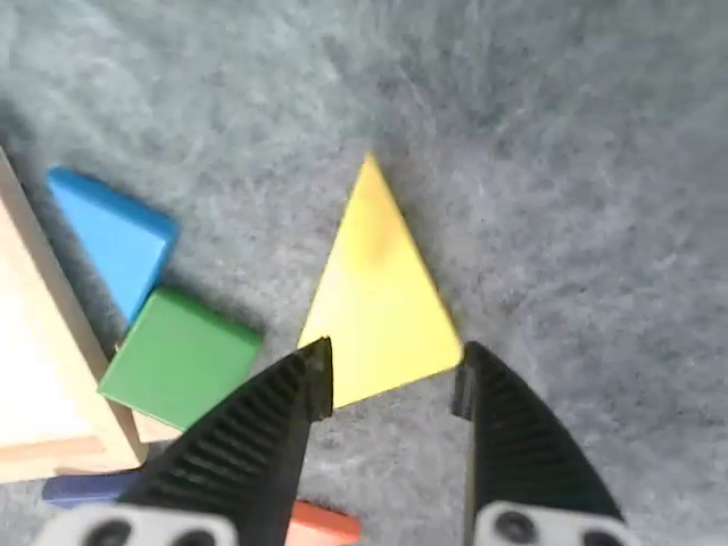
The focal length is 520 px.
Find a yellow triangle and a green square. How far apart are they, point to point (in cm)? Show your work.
Yellow triangle: at (378, 306), depth: about 15.6 cm
Green square: at (183, 357), depth: about 15.5 cm
Difference across the image: about 6.0 cm
Depth difference = 15.6 - 15.5 = 0.1 cm
Total distance = sqrt(difference across the image^2 + depth difference^2) = sqrt(6.0^2 + 0.1^2) = 6.0 cm
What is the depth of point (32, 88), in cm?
12.9
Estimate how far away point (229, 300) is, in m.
0.159
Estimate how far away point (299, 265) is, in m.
0.151
